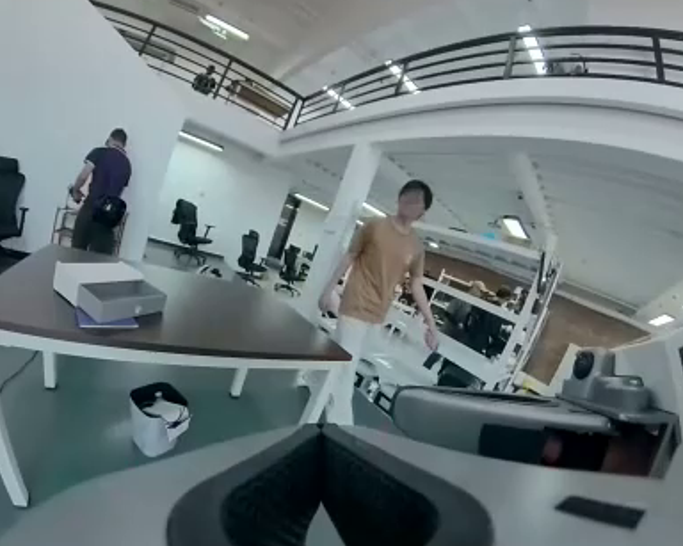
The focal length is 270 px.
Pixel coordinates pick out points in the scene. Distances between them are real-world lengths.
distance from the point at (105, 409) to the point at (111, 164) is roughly 2.122 m
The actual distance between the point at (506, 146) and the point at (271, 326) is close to 2.376 m.
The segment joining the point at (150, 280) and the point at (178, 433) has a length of 0.696 m.
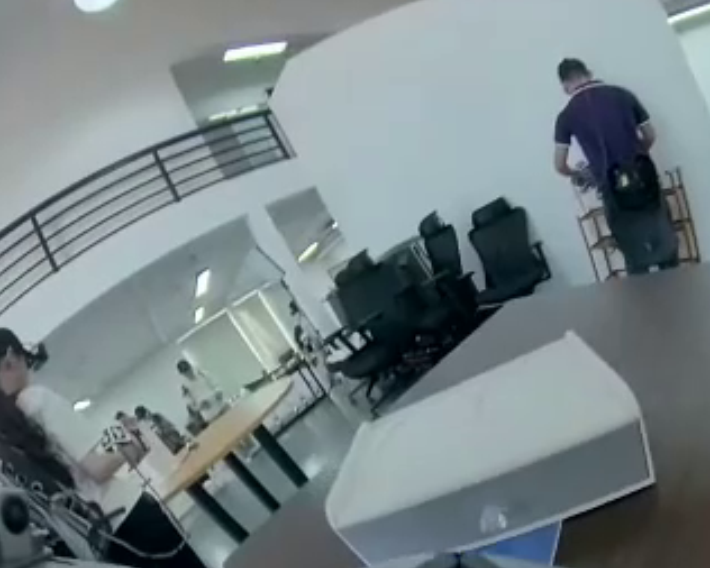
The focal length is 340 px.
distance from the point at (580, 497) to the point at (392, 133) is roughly 3.667 m
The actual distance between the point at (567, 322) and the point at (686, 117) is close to 2.229 m.
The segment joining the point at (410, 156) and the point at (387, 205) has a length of 0.652 m.
